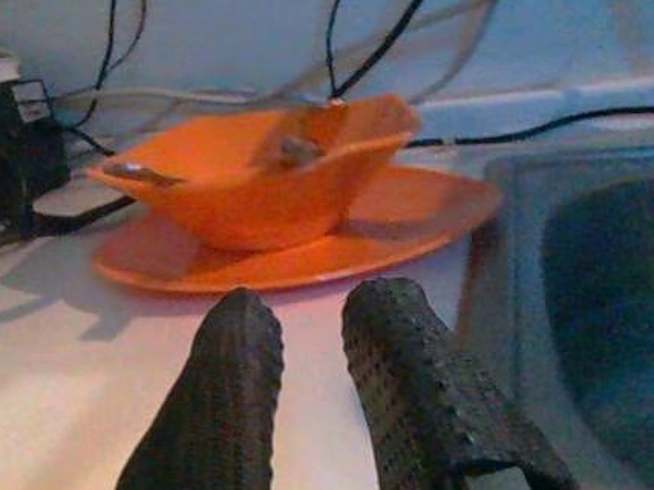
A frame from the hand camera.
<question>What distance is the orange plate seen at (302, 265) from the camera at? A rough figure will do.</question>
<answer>I'd say 12 in.</answer>
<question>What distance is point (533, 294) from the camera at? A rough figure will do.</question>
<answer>I'd say 11 in.</answer>
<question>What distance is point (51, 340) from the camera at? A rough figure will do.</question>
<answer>I'd say 11 in.</answer>
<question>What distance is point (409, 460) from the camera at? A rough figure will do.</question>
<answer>I'd say 3 in.</answer>
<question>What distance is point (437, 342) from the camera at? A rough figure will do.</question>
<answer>I'd say 3 in.</answer>
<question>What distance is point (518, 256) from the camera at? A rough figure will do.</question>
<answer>I'd say 12 in.</answer>
